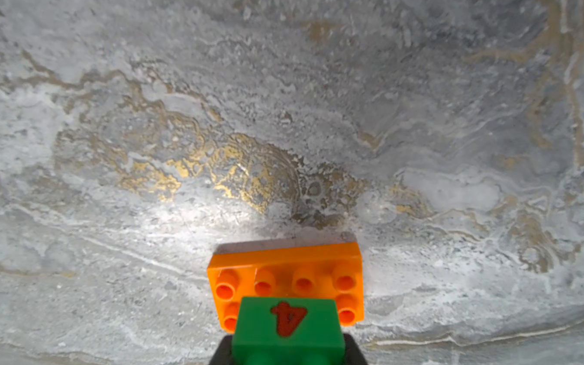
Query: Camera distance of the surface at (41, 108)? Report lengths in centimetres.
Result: approx. 10.9 cm
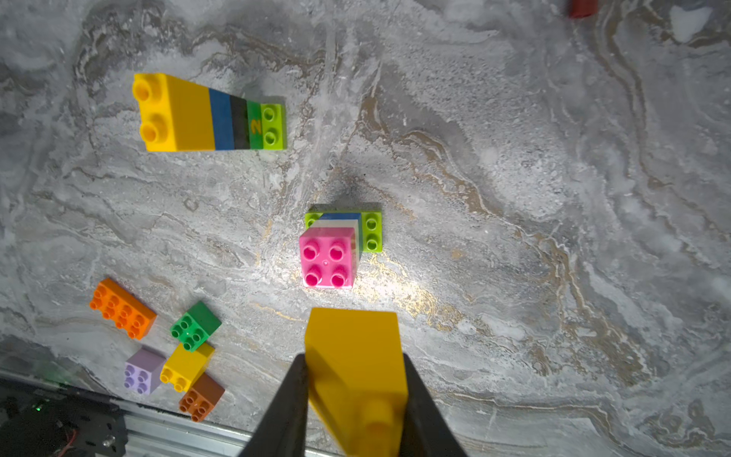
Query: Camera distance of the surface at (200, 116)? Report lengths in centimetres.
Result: approx. 13.5 cm
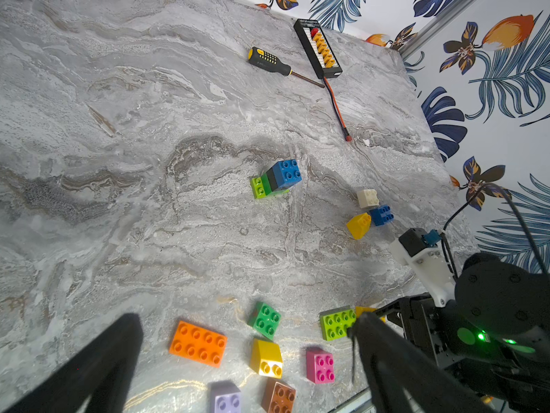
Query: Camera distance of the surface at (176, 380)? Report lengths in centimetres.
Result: approx. 26.1 cm
